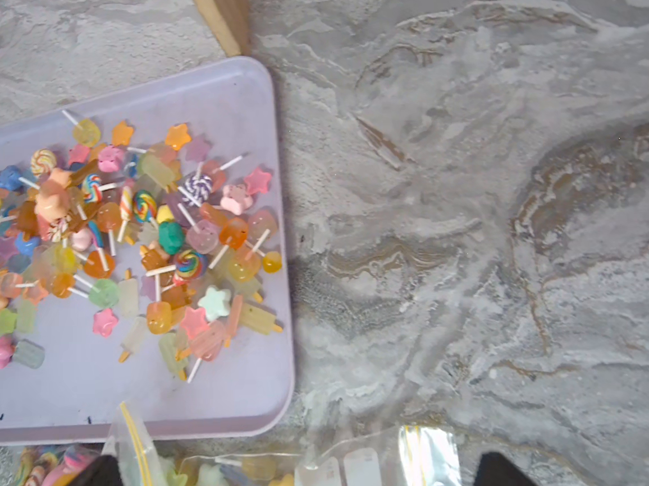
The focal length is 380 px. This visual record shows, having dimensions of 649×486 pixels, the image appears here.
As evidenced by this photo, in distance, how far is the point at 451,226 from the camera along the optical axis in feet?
0.857

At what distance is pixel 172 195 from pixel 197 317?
92 mm

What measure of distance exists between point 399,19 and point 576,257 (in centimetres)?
20.2

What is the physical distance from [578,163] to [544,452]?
16.5 centimetres

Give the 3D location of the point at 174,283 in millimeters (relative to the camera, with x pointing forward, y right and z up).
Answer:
(274, -114, -29)

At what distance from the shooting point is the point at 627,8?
0.273m

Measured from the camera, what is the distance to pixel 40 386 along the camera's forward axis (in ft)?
0.941

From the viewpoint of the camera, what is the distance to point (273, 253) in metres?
0.265

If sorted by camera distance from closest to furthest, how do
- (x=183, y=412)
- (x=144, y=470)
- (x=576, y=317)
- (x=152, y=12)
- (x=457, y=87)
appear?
(x=144, y=470), (x=576, y=317), (x=183, y=412), (x=457, y=87), (x=152, y=12)

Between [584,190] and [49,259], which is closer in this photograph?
[584,190]

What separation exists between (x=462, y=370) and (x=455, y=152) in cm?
13.6

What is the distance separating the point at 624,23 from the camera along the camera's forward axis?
271 millimetres

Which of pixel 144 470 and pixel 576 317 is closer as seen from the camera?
pixel 144 470

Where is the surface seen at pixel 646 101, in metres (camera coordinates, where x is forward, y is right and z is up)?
(0.257, 0.198, 0.081)

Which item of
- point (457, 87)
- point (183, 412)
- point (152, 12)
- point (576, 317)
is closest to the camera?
point (576, 317)

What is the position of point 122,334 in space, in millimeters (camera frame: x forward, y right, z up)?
(284, -161, -68)

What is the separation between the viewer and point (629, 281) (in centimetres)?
23.6

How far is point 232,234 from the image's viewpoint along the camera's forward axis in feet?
0.894

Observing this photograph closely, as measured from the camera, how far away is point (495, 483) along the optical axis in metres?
0.088

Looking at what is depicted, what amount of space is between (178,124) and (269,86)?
0.086 m

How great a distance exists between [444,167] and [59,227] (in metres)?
0.301

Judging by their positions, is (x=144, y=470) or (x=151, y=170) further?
(x=151, y=170)

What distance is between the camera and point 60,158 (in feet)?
1.078
